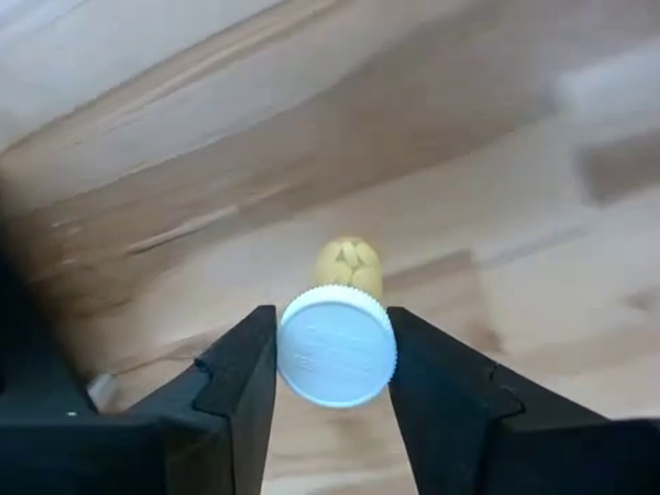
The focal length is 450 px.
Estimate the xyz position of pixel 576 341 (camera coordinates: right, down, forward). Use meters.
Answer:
(0.095, 0.036, 0.178)

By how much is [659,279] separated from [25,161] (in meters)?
0.25

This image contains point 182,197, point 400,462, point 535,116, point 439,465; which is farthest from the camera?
point 400,462

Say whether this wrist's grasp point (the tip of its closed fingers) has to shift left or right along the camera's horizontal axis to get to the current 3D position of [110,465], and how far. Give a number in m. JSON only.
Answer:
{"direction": "left", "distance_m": 0.019}

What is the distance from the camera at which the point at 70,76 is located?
16.8cm

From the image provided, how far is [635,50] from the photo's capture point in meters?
0.15

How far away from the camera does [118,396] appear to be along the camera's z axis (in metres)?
0.21

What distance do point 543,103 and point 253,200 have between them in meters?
0.11

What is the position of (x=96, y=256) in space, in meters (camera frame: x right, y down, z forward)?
(-0.104, 0.004, 0.190)

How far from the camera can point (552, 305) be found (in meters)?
0.17

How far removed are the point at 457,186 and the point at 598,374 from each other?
9.5 centimetres

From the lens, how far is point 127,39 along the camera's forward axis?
0.530 feet

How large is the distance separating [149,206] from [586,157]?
0.540ft

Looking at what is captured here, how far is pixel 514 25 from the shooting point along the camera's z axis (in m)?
0.15

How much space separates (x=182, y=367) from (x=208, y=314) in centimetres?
3.3

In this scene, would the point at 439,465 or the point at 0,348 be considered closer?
the point at 439,465

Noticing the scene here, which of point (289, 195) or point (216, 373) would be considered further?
point (289, 195)

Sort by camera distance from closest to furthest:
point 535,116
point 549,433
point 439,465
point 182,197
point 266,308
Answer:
point 549,433, point 439,465, point 266,308, point 535,116, point 182,197

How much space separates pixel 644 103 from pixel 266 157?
12.8 cm

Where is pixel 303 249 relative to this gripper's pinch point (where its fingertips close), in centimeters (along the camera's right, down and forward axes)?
(-1.3, -1.9, 7.0)

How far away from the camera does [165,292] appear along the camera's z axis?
0.628ft

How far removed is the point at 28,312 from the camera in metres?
0.16

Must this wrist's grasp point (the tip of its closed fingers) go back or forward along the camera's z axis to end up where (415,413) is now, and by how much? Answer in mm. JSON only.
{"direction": "back", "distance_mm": 25}

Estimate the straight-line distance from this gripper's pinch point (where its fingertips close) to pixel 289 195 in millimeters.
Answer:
77

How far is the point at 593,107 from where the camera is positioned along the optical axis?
0.500ft

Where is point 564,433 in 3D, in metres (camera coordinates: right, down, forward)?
(0.024, 0.019, 0.047)
